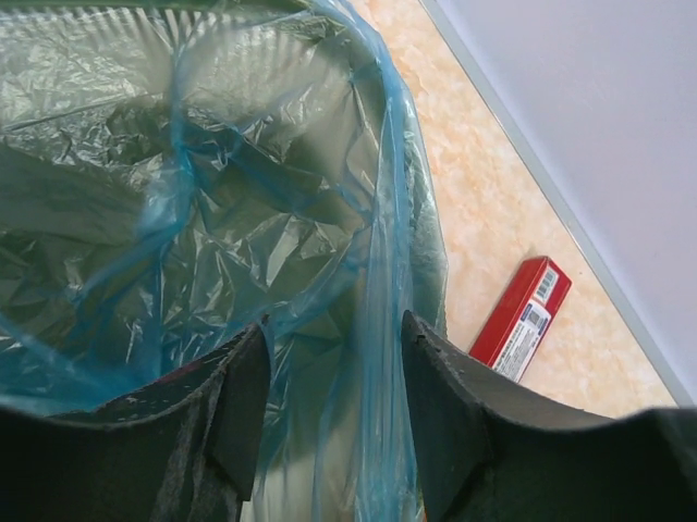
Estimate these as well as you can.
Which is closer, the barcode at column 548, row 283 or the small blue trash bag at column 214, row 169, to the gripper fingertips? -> Should be the small blue trash bag.
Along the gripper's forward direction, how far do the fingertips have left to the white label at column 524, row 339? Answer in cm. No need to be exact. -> Around 16 centimeters to go.
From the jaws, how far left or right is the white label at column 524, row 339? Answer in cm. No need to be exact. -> Maybe 20 centimeters to the right.
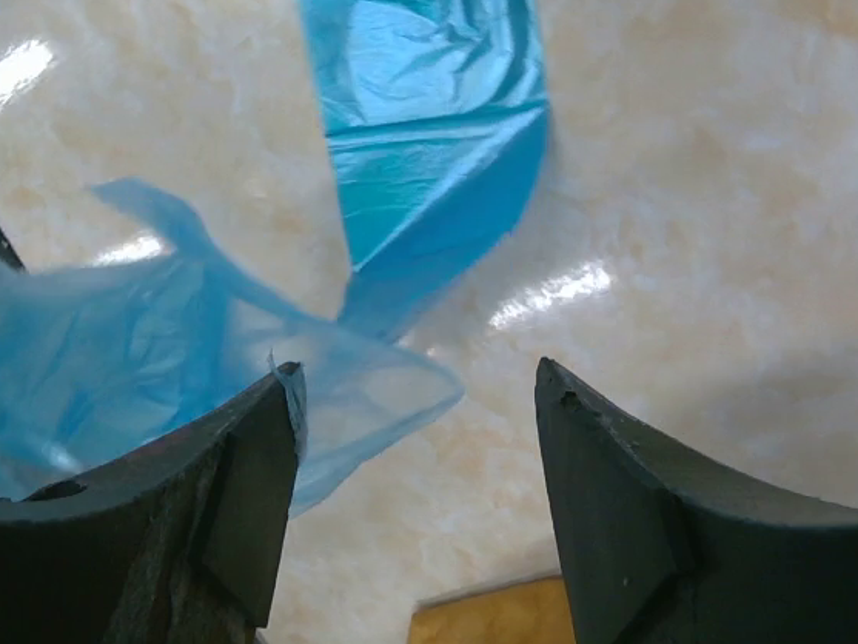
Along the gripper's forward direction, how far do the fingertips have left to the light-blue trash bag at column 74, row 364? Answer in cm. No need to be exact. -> Around 13 centimeters to go.
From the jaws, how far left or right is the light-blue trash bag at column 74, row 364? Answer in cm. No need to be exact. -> Maybe 23 centimeters to the left.
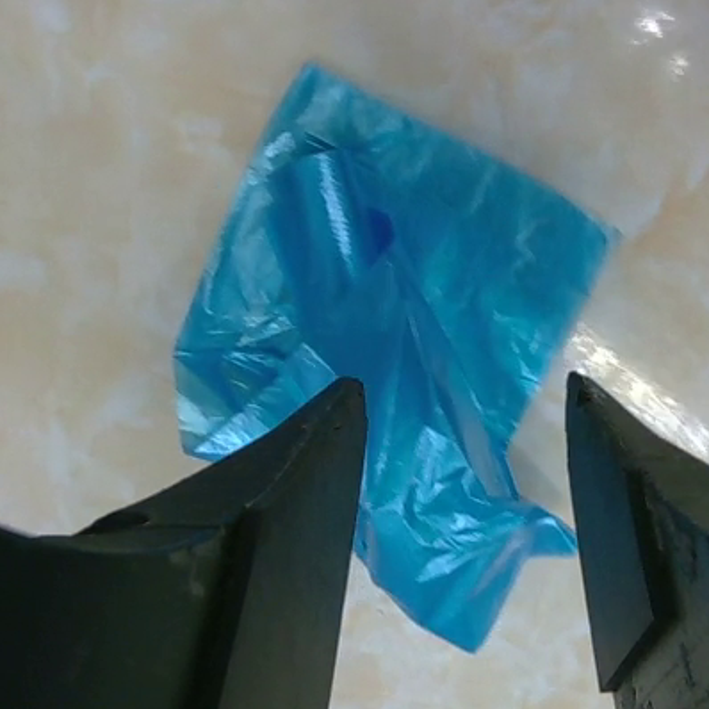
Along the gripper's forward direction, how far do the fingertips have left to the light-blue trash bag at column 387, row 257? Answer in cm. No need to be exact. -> Around 6 centimeters to go.
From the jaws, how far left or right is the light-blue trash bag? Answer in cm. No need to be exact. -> Maybe 2 centimeters to the left.
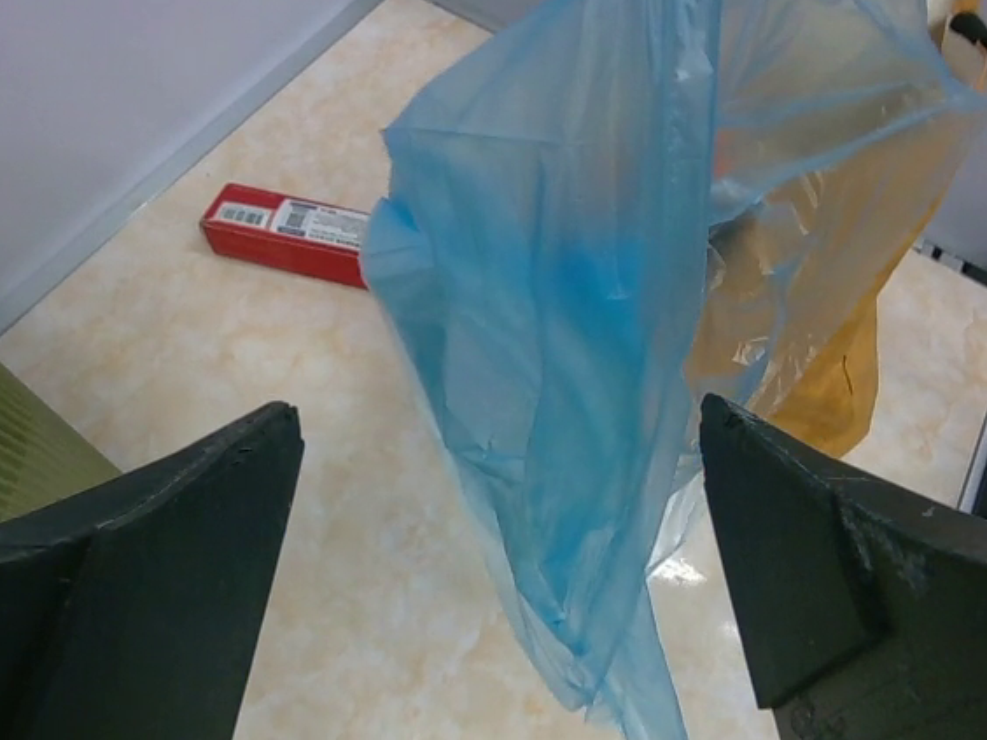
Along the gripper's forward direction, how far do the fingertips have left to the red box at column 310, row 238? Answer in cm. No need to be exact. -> Around 32 centimeters to go.
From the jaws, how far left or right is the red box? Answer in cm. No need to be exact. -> Maybe 15 centimeters to the left.
